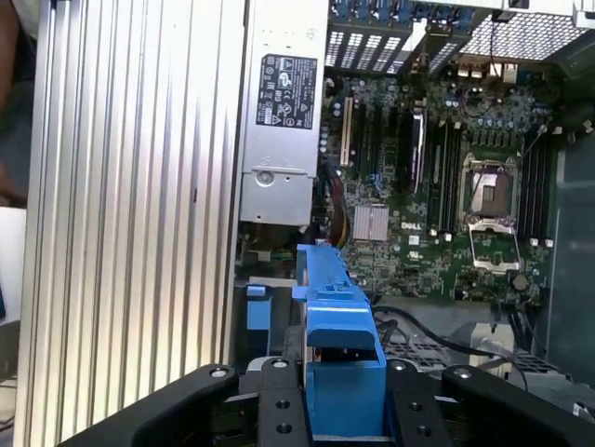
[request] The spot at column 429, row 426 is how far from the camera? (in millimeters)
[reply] 86
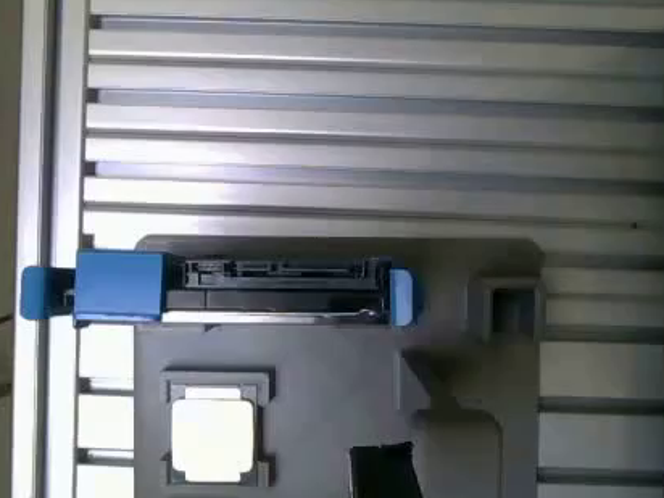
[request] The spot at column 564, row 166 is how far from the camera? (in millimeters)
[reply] 339
